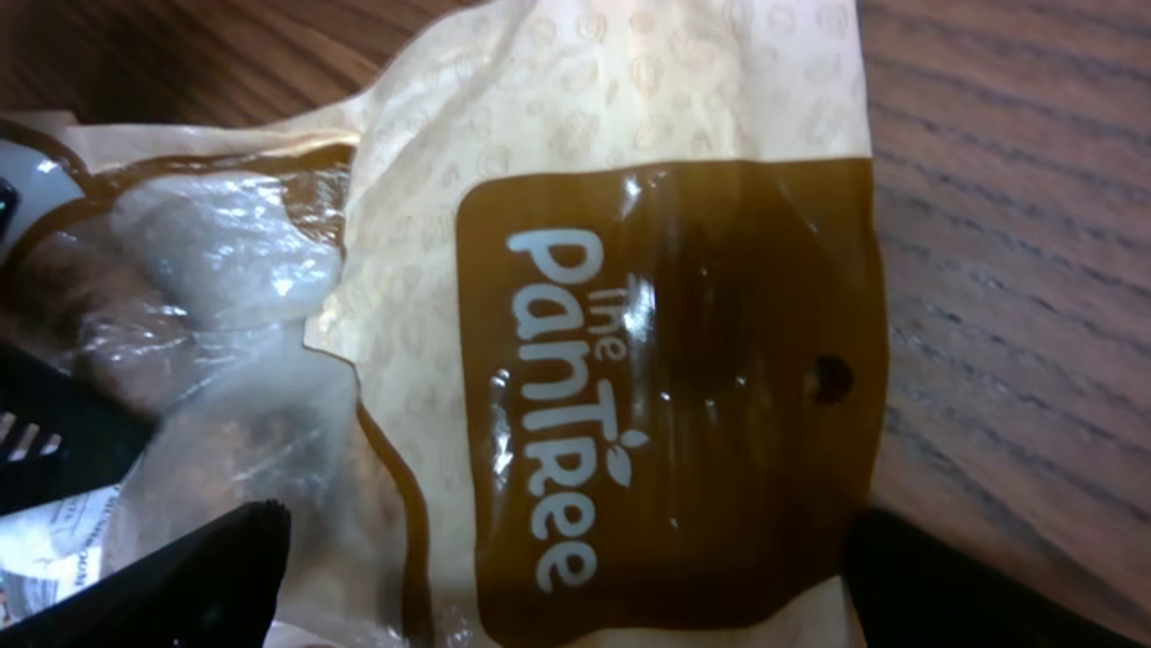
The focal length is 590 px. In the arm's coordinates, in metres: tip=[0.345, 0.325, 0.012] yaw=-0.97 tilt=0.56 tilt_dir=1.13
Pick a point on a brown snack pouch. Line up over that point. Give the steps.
Brown snack pouch: pixel (601, 317)
Spot straight below the gripper: (569, 536)
Offset right in the picture ≈ 0.007 m
Offset up in the picture ≈ 0.035 m
Picture right, in the arm's axes = (cos(yaw), sin(yaw)) = (cos(-0.97), sin(-0.97)) = (0.565, -0.825)
Picture up, in the arm's axes = (-sin(yaw), cos(yaw)) = (0.825, 0.565)
Move = offset right × picture right + offset up × picture up = 0.007 × (0.565, -0.825) + 0.035 × (0.825, 0.565) = (0.033, 0.014) m
New position = tip + move = (0.345, 0.325) + (0.033, 0.014) = (0.378, 0.339) m
Distance to move = √(0.033² + 0.014²) = 0.036 m
Lined up before moving (within 0.02 m)? 0.036 ≥ 0.02, so no
